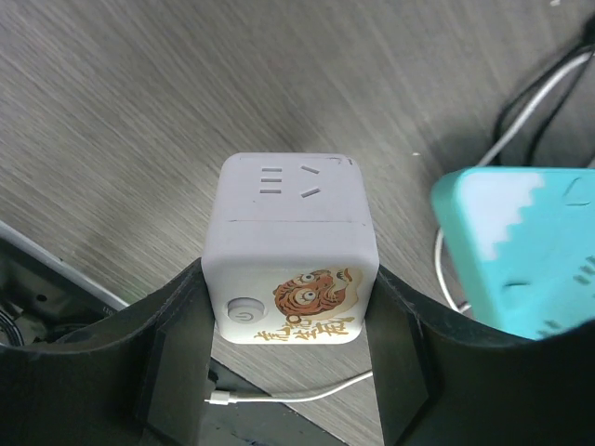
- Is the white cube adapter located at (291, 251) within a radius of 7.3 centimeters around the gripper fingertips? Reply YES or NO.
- YES
